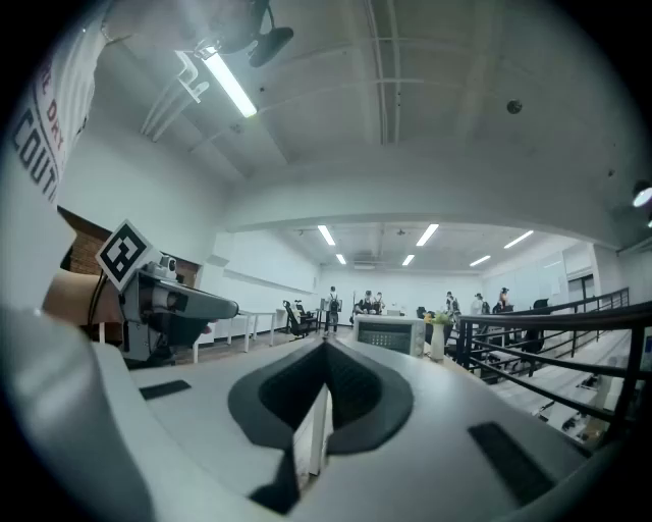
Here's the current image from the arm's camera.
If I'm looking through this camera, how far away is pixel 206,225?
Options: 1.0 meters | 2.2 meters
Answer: 2.2 meters
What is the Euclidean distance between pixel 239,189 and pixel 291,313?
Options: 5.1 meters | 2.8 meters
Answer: 2.8 meters
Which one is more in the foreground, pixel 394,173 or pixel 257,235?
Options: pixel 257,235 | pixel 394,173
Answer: pixel 394,173
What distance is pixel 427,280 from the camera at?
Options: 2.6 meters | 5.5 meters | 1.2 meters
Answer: 5.5 meters
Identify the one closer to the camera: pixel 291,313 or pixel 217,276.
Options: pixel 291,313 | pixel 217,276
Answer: pixel 217,276
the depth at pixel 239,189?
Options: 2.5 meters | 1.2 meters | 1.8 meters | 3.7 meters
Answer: 2.5 meters
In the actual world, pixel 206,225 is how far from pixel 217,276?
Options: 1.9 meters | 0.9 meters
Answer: 0.9 meters
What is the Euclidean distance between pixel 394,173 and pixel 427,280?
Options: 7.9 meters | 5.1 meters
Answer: 5.1 meters
